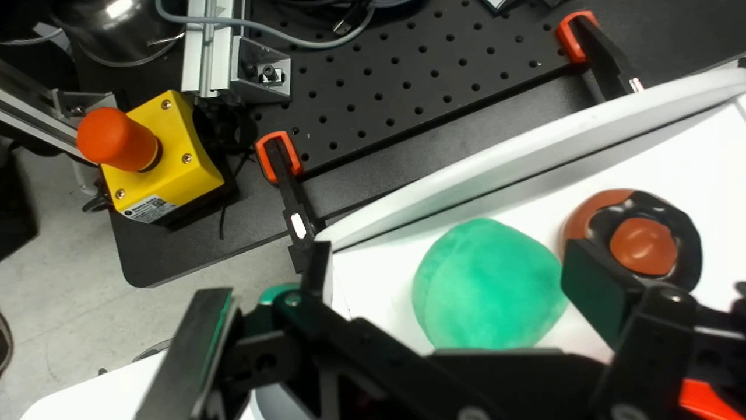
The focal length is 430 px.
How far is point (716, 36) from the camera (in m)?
0.36
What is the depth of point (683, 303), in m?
0.11
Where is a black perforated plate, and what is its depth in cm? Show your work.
Location: (439, 60)
Edges: (292, 99), (563, 51)
Size in the image = sqrt((563 - 292)**2 + (99 - 51)**2) = 275 px
True size ~ 23.0 cm
Distance = focal length * true size / size in the image = 430 * 23.0 / 275 = 36.0 cm
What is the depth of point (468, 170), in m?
0.19
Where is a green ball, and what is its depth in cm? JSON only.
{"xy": [488, 296], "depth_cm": 17.2}
